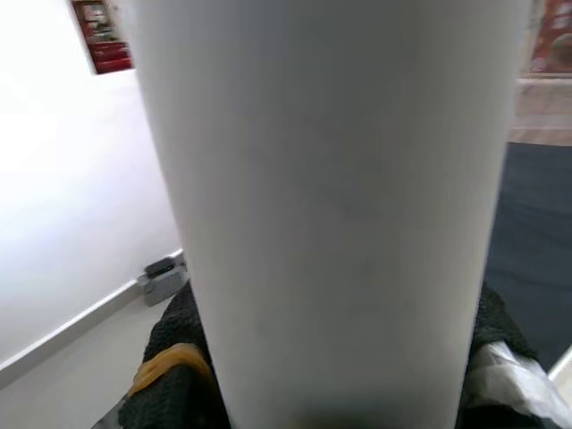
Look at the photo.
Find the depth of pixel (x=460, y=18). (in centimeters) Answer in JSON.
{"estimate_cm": 4.3}

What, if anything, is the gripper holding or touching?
The gripper appears to be holding a large, pale, smooth object with a tapered, cylindrical shape.

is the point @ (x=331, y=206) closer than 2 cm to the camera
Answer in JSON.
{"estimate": false}

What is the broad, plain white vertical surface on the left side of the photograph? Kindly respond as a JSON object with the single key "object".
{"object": "wall"}

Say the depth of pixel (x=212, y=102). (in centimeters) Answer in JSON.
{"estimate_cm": 4.7}

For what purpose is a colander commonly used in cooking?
A colander is commonly used to drain liquid from foods such as pasta or washed vegetables.

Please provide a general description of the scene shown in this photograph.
A large, pale, smooth object that tapers towards the bottom fills the centre of the view, between two dark, textured gripper fingers. Behind it are a white wall and a light floor on the left, with a small grey and black item near the base of the wall. A dark surface lies on the right, and reddish items are partly visible near both upper corners.

